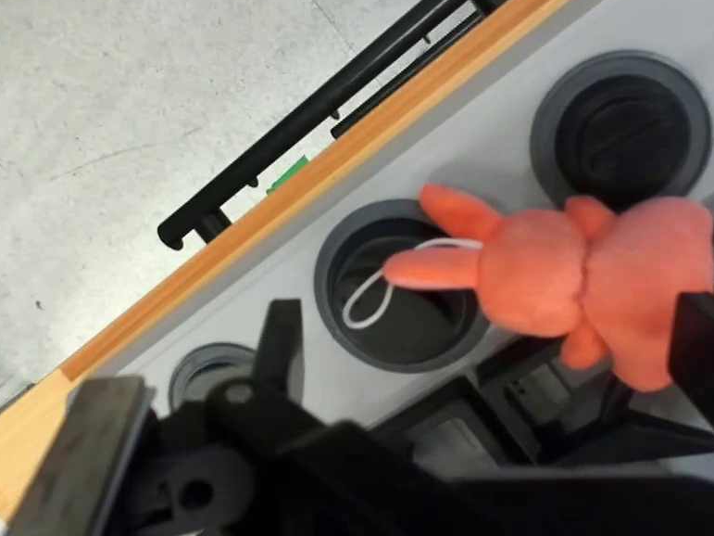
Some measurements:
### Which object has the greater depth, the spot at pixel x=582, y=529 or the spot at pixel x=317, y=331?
the spot at pixel x=317, y=331

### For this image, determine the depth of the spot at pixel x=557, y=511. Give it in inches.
3.5 inches

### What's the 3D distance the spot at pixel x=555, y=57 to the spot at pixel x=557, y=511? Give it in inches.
5.4 inches

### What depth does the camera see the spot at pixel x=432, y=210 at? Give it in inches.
7.9 inches

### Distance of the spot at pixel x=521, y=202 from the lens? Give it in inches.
7.9 inches

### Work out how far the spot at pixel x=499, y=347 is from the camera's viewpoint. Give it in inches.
8.6 inches

